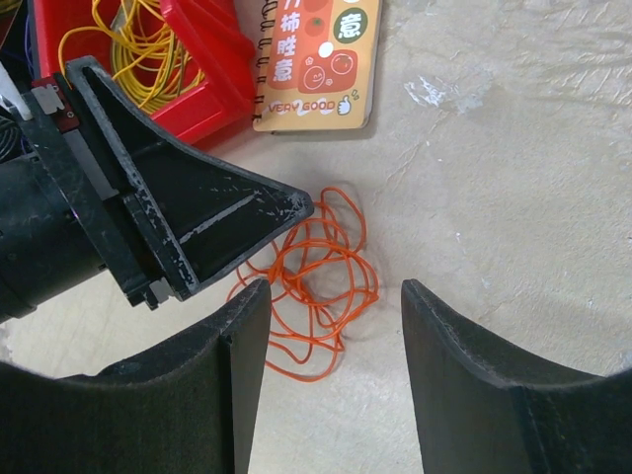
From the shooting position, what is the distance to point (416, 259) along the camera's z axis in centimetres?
22.8

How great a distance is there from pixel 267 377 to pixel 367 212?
123 mm

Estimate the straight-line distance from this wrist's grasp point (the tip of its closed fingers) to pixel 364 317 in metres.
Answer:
0.10

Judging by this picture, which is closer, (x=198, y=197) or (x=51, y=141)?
(x=51, y=141)

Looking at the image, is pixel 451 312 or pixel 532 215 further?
pixel 532 215

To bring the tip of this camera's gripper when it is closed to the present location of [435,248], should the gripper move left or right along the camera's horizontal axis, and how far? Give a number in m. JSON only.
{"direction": "right", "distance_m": 0.056}

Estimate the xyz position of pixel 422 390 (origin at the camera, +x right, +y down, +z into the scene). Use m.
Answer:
(0.028, 0.040, 0.110)

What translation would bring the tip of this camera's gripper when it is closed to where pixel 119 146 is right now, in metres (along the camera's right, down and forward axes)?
(-0.082, -0.052, 0.019)

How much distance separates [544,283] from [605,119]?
0.260 feet

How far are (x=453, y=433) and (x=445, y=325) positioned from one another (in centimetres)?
2.5

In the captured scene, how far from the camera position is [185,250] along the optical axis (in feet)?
0.62

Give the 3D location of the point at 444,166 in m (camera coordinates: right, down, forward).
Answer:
(0.068, -0.037, 0.224)

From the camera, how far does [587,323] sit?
18.3cm

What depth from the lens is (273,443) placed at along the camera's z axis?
0.872ft

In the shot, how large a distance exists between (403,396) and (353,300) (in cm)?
5.8

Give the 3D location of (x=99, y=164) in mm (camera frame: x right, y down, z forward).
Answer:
(-82, -28, 168)

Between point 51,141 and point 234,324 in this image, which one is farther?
point 51,141

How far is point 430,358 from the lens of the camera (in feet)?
0.33

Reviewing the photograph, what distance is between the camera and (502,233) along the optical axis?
0.21 meters

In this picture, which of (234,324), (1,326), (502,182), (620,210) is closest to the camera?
(234,324)

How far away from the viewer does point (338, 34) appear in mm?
256

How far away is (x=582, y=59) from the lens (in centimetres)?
19.4

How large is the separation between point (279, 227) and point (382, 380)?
10.0 centimetres

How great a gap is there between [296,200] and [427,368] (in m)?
0.14

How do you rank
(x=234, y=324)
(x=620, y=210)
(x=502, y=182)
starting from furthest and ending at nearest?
(x=502, y=182), (x=620, y=210), (x=234, y=324)

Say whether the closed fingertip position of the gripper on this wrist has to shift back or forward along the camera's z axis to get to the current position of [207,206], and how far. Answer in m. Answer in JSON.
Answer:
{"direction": "forward", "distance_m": 0.048}

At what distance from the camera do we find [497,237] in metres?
0.21
